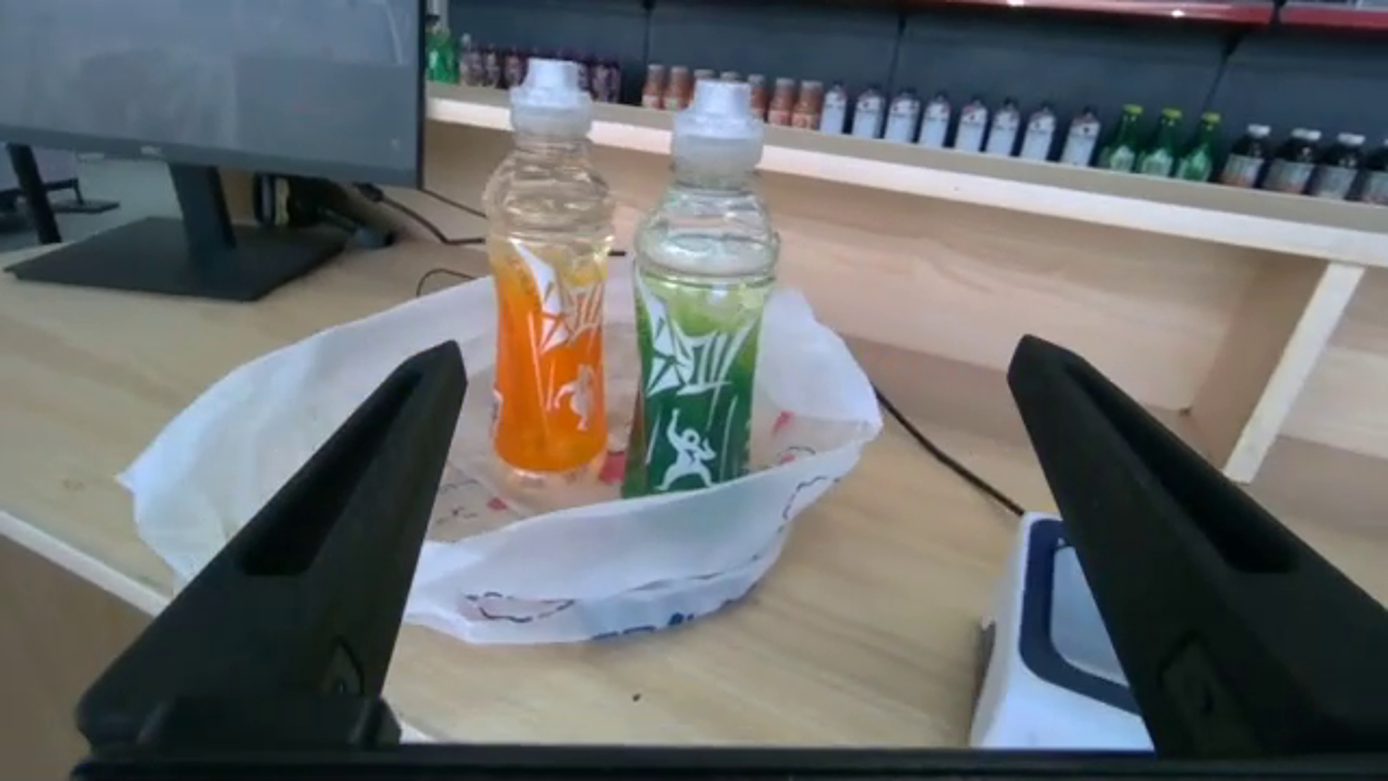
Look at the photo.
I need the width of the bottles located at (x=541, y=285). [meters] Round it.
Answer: ~0.06 meters.
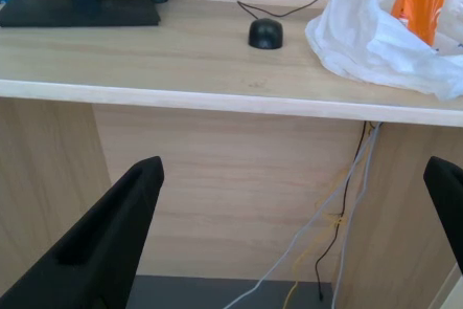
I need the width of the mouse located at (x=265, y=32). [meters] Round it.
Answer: ~0.05 meters.
